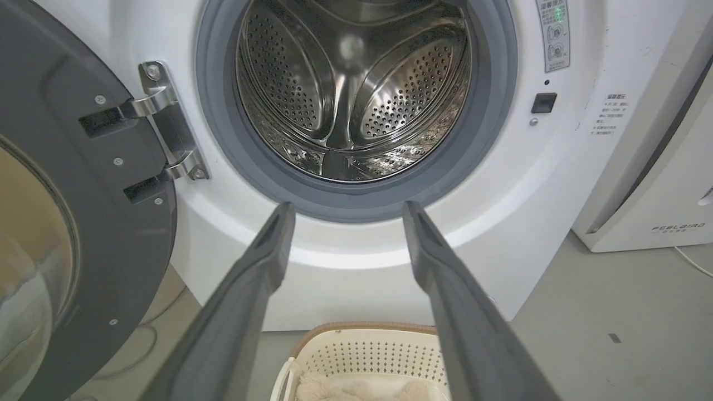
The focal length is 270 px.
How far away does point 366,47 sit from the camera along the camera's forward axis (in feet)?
1.925

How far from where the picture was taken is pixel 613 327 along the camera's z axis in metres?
0.553

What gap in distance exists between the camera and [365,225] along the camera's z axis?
0.408 m

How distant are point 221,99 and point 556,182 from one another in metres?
0.408

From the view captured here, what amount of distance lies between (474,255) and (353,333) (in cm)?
23.1

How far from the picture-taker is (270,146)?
42.6 centimetres

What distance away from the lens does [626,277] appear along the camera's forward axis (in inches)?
25.30

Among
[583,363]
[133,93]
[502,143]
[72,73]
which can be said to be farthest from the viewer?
[583,363]

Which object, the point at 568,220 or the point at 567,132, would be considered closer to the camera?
the point at 567,132

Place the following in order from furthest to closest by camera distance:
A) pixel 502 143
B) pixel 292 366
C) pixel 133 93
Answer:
1. pixel 292 366
2. pixel 502 143
3. pixel 133 93

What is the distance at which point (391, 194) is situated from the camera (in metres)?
0.407

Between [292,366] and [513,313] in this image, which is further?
[513,313]

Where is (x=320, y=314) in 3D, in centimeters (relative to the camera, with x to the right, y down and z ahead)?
(-6.4, 23.1, 52.2)

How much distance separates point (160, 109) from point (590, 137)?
1.528ft

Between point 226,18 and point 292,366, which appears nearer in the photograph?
point 226,18

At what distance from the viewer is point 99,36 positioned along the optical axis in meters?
0.234

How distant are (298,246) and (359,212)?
11.7 centimetres

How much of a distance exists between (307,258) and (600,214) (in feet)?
2.380

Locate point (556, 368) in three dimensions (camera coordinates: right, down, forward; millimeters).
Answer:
(392, 334, 503)

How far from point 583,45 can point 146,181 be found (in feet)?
1.528

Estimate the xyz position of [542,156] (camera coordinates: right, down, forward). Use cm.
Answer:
(23.4, -4.8, 33.2)

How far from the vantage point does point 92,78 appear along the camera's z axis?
0.712ft

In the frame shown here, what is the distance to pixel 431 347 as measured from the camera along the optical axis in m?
0.434
